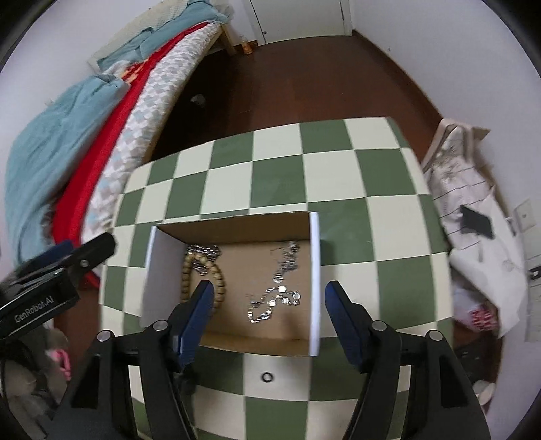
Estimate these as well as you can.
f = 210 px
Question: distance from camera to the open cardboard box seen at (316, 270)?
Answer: 6.0in

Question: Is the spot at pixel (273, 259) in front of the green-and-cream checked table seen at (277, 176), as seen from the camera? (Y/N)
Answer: Y

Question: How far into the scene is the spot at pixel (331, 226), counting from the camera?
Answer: 9.2in

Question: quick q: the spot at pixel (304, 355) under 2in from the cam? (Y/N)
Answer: N

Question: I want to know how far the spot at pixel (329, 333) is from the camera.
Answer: 7.6in

